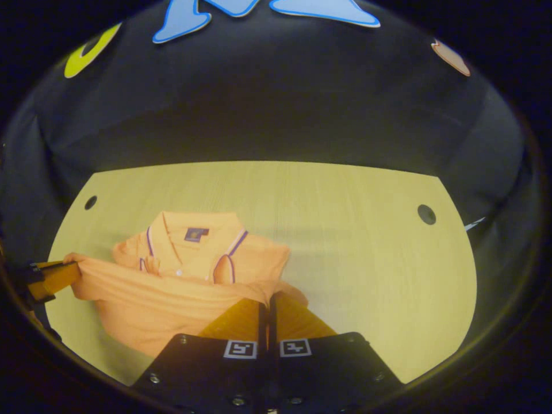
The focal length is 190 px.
Give the depth of the spot at (x=252, y=217) relative to the camera. (Unit: cm) A rough figure will do. Digits only. 32
Depth estimate for the spot at (x=326, y=106), please. (Unit: cm) A rough figure will do. Digits only. 28
Please verify whether the lens is less than 70cm from the spot at (x=124, y=192). Reply YES or NO. YES
How far does the spot at (x=211, y=224) lie from the point of view of this shot (cm)? A rough figure will do. Digits only. 30
Distance of the spot at (x=130, y=175) from the lens (cm)? A rough figure will do. Digits only. 41
